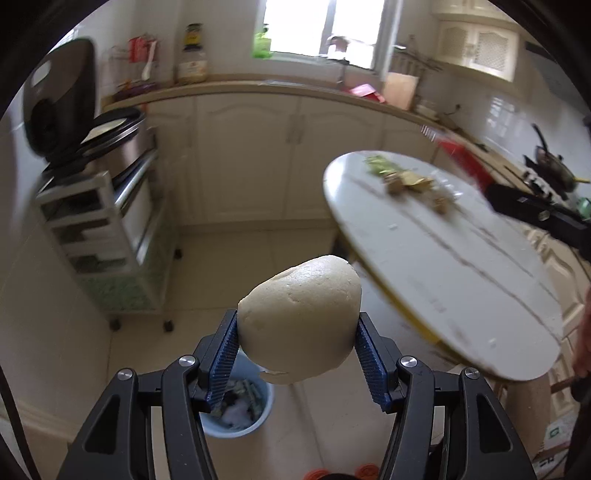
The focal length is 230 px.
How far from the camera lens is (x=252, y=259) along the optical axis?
1155mm

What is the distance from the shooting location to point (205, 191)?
1.035 meters

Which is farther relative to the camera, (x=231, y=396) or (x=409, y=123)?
(x=409, y=123)

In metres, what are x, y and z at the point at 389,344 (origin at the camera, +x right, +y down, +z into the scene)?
(0.041, 0.039, 0.093)

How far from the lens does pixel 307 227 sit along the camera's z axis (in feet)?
4.392

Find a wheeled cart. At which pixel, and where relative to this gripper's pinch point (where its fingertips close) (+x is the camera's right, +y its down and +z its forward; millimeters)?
(110, 236), offset (-552, -94, 393)

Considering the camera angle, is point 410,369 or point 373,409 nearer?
point 410,369

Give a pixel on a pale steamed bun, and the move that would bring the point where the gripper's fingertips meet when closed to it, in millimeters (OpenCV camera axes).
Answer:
[301,319], offset (2, -6, -25)

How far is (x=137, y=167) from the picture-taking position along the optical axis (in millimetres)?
601

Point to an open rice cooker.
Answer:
[74, 111]

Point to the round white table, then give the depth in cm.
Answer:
[461, 280], 26.9 cm

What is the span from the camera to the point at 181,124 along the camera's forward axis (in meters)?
0.770

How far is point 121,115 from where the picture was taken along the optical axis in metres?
0.495

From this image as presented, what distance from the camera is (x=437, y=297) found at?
0.791 ft

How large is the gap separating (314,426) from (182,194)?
1.136m

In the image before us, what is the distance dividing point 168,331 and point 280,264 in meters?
0.622

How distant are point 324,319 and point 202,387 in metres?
0.063

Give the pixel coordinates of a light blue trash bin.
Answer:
[254, 417]

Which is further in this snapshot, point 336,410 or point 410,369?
point 336,410

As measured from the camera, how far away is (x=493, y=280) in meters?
0.281

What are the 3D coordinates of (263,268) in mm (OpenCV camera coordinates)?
(-166, 61, 1123)

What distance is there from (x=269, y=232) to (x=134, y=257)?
0.796 metres
